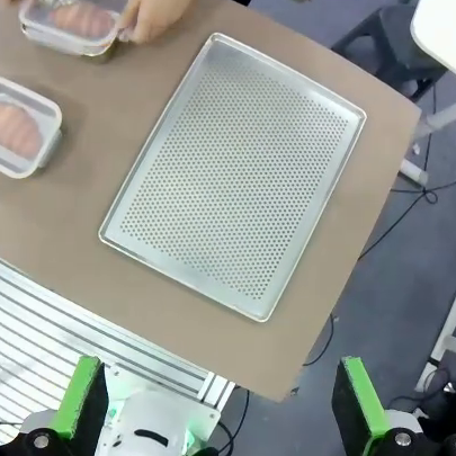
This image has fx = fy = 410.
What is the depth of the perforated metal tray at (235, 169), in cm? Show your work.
Physical size ≈ 30.7 cm
Opposite edges: (152, 132), (318, 219)
Size in the image = √((318 - 152)² + (219 - 132)²) = 187 px
Distance = focal length · physical size / size in the image = 410 · 30.7 / 187 = 67.3 cm
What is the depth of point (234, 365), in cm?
65.7
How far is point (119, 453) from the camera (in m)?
0.55
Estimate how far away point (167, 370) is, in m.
0.79
